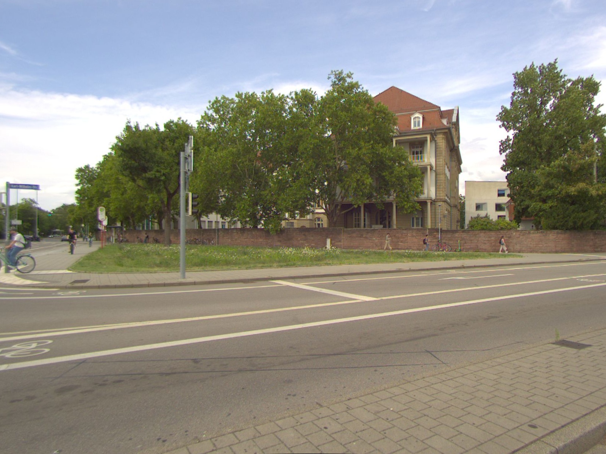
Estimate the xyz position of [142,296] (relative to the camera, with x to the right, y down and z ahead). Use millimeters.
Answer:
(-4280, 1794, 10077)

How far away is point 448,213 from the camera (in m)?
59.3

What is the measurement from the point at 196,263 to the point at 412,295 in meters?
11.4

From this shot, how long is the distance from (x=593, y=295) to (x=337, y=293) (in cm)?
645

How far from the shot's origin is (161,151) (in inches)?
1141

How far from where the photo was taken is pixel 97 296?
10123 millimetres

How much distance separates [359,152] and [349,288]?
27.2 meters

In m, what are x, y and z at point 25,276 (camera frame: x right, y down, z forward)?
(-10.10, 1.73, 13.90)

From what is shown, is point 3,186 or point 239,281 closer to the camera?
point 239,281

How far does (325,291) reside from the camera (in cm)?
1081

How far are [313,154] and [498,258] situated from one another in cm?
2187

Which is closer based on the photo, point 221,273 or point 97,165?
point 221,273

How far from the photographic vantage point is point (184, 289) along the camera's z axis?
11.4 meters

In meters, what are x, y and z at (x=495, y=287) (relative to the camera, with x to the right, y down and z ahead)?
(5.92, 1.78, 11.24)

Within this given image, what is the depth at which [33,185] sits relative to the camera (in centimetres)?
1562

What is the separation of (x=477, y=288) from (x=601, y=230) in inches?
1607

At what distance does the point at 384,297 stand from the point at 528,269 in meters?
11.5

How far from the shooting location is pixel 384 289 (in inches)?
429

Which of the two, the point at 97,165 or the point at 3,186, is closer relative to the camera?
the point at 3,186

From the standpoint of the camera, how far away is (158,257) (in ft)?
65.7

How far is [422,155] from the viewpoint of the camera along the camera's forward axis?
1999 inches

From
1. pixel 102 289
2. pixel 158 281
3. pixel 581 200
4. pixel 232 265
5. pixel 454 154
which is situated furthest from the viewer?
pixel 454 154

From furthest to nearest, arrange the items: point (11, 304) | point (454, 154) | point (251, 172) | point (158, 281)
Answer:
point (454, 154) → point (251, 172) → point (158, 281) → point (11, 304)
